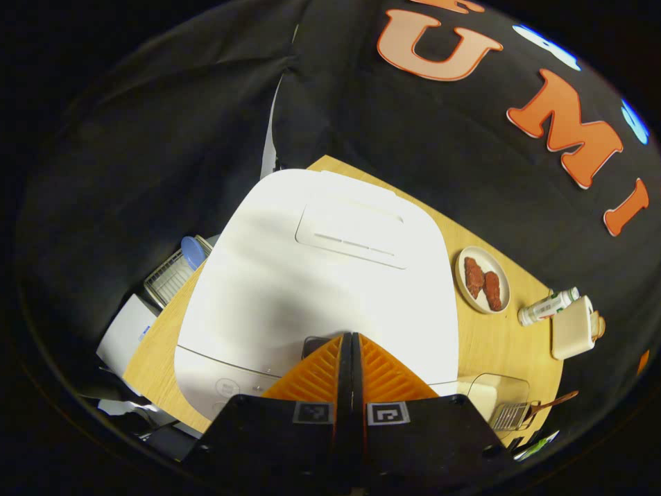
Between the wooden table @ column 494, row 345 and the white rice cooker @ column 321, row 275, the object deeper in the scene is the wooden table.
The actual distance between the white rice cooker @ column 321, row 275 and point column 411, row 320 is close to 3.7 in.
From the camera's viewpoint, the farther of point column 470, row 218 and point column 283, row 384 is point column 470, row 218.
